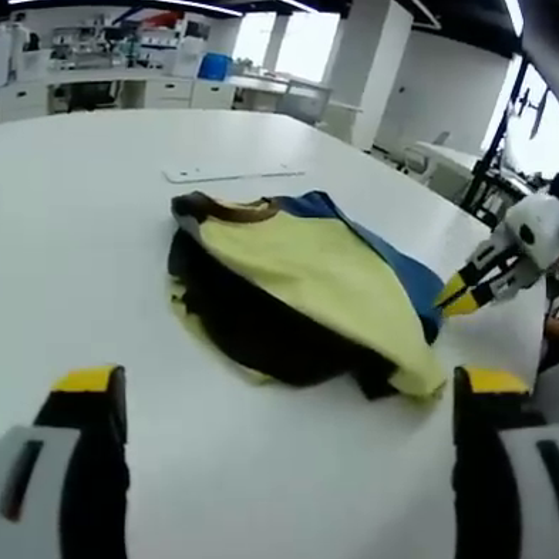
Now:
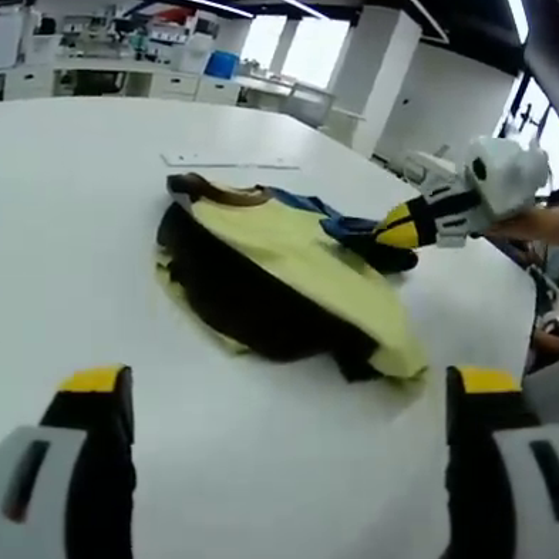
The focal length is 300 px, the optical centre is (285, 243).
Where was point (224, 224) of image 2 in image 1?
[233, 246]
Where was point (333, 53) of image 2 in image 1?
[326, 46]
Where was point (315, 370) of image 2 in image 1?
[335, 391]
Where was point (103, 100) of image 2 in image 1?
[99, 116]
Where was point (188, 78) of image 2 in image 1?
[182, 83]
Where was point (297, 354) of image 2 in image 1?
[318, 378]
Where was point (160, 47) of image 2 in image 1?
[151, 52]
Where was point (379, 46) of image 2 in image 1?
[371, 36]
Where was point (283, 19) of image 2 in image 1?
[273, 15]
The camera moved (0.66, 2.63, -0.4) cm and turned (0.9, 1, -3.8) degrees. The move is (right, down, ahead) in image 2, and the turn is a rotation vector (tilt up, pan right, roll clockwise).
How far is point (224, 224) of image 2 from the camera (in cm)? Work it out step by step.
Match in image 1: (233, 246)
Lens distortion: small
Corrected for the turn = (233, 246) rotated by (-0.9, -1, 3.8) degrees = (227, 247)
Parallax in y = 247 - 224 = 23 px
Pixels from centre = 247 - 243 = 4 px
Depth = (focal length * move down - pixels from centre * move ahead) / parallax = (300 * 2.63 - 4 * (-0.4)) / 23 = (789 - (-1.6)) / 23 = 790.6 / 23 = 34.4 cm
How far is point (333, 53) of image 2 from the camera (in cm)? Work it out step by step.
Match in image 1: (326, 46)
Lens distortion: too large to triangulate
Depth by eye ~ 507.5 cm
